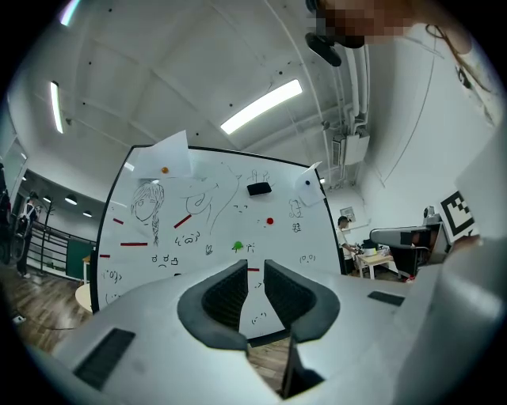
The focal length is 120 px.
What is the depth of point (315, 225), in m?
0.61
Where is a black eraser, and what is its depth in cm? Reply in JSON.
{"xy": [256, 189], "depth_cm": 54.4}
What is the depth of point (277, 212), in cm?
56.9
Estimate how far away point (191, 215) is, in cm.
44.3
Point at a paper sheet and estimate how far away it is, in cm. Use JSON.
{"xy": [310, 193], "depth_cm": 69.2}
